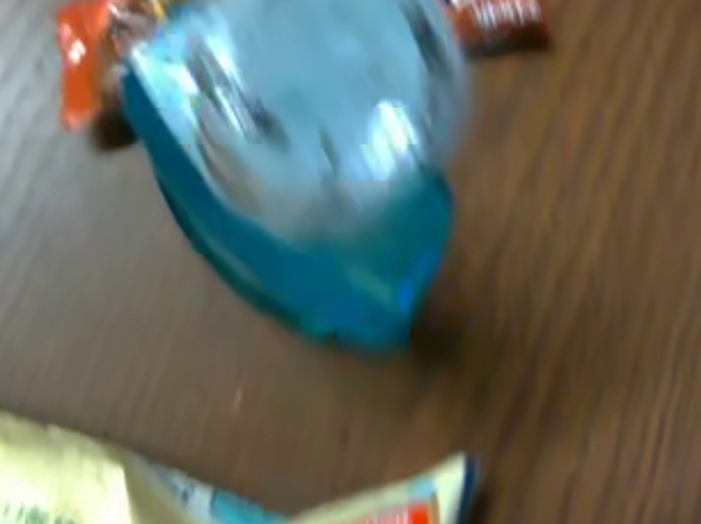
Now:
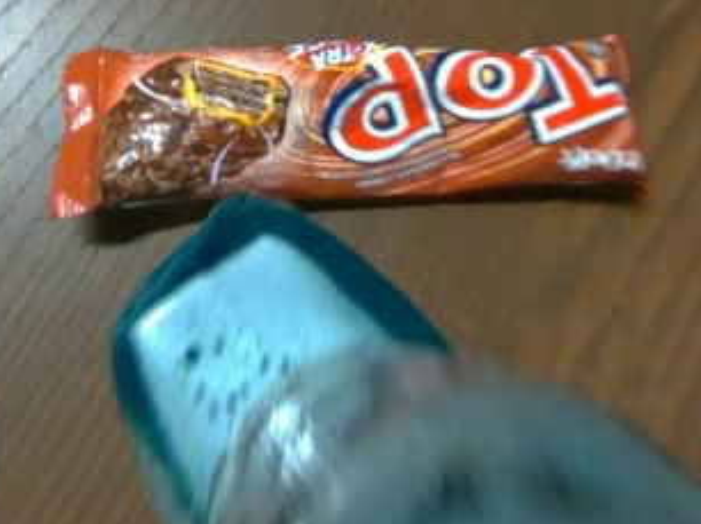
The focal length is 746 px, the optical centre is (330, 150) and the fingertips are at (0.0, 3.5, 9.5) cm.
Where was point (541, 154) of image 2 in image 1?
[457, 17]
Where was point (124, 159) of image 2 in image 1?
[115, 71]
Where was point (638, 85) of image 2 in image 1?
out of view
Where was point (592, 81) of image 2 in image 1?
out of view
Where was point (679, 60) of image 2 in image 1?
out of view
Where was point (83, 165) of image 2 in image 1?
[83, 85]
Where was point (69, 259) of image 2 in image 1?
[86, 166]
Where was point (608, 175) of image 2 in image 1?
[514, 26]
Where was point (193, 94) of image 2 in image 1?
[161, 11]
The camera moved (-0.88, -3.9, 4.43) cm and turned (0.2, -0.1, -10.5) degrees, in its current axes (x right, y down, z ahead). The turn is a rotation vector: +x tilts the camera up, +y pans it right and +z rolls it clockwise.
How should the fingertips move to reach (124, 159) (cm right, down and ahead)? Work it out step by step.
Same point in image 1: (115, 71)
Lens distortion: small
With the camera's turn undone = (115, 71) rotated by (-0.2, 0.1, 10.5) degrees = (134, 36)
Disparity in y = 36 - 159 = -123 px
Pixels from centre = 36 - 150 = -114 px
Depth = (focal length * move down - pixels from centre * move ahead) / disparity = (746 * (-3.9) - (-114) * 4.43) / (-123) = (-2909.4 - (-505.02)) / (-123) = -2404.38 / (-123) = 19.5 cm
Right of the camera = (x - centre x) * depth / focal length = (124 - 330) * 19.5 / 746 = -5.4 cm
Down from the camera = (y - centre y) * depth / focal length = (159 - 150) * 19.5 / 746 = 0.2 cm
From the fingertips = (right, down, depth) - fingertips = (-5.4, 0.2, 19.5) - (0.0, 3.5, 9.5) = (-5.4, -3.3, 10.0) cm
Would closing now pinch that exact spot? no
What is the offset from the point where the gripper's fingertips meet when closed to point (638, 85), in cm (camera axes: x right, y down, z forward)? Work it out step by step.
Same point in image 1: out of view, so can't triangulate
Estimated depth ≈ 24.5 cm
Right of the camera = (x - centre x) * depth / focal length = (638 - 330) * 24.5 / 746 = 10.1 cm
Down from the camera = (y - centre y) * depth / focal length = (85 - 150) * 24.5 / 746 = -2.1 cm
From the fingertips = (right, down, depth) - fingertips = (10.1, -2.1, 24.5) - (0.0, 3.5, 9.5) = (10.1, -5.6, 15.0) cm
Would closing now pinch that exact spot? no
